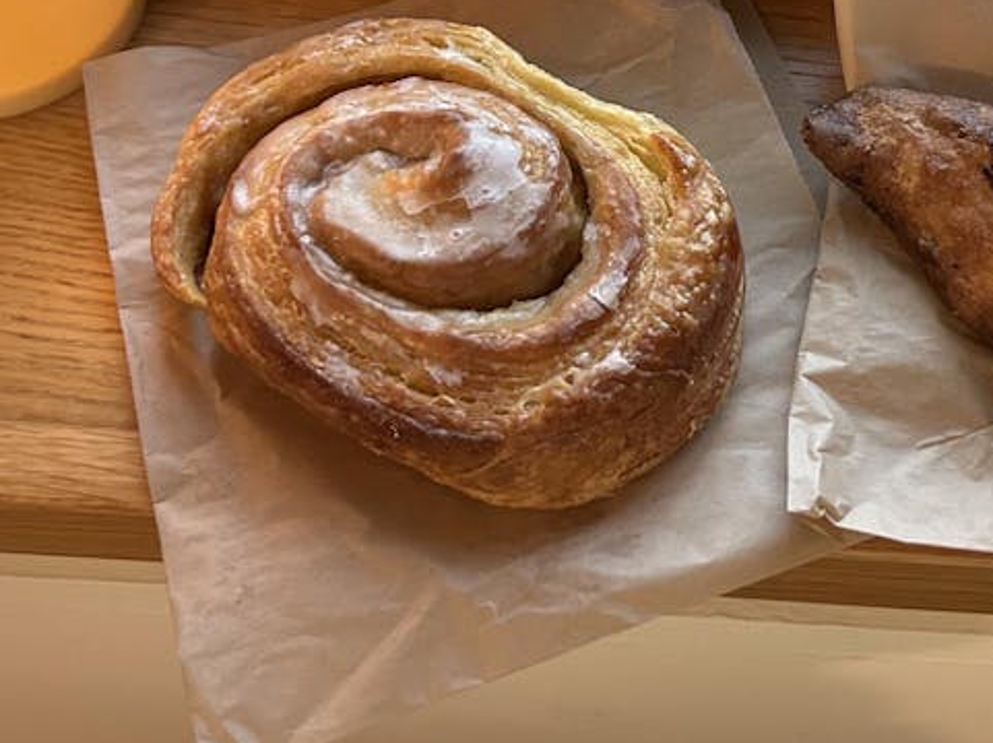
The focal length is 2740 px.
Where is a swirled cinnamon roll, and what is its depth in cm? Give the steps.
Pixel: (461, 261)
Edge pixels: (184, 137), (729, 380)
Span in the image = √((729 − 184)² + (380 − 137)²) = 597 px
Actual span ≈ 11.6 cm
Distance = focal length × actual span ÷ span in the image = 2740 × 11.6 ÷ 597 = 53.2 cm
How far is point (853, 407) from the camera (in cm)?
54.5
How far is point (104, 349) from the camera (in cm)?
56.0
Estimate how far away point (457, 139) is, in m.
0.541
